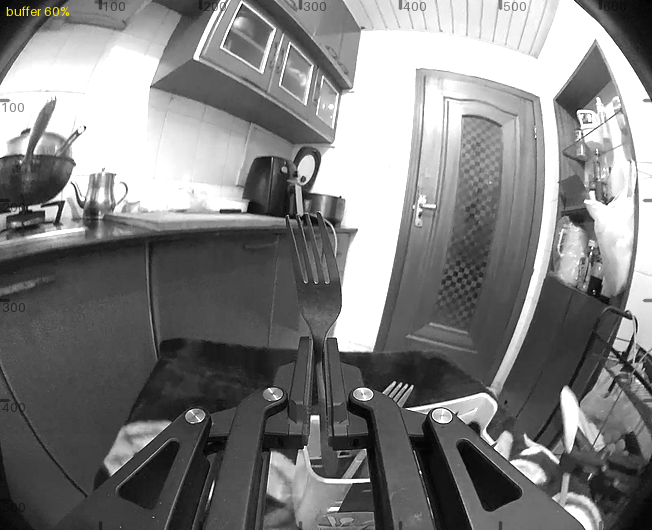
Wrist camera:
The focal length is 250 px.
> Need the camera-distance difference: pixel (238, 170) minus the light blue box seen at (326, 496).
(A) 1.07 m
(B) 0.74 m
A
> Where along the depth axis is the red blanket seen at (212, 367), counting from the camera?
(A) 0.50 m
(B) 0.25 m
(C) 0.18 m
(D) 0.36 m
D
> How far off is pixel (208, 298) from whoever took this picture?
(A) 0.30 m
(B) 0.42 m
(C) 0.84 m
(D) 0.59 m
D
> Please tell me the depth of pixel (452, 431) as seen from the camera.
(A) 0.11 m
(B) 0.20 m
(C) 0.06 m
C
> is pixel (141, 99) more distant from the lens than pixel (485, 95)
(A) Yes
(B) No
B
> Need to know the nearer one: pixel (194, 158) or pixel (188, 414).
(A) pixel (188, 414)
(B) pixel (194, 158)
A
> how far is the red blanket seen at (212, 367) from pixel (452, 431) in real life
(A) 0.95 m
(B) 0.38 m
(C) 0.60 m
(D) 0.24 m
B
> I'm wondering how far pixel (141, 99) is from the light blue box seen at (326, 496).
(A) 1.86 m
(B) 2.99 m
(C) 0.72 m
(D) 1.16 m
D
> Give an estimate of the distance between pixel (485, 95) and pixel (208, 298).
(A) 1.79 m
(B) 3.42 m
A
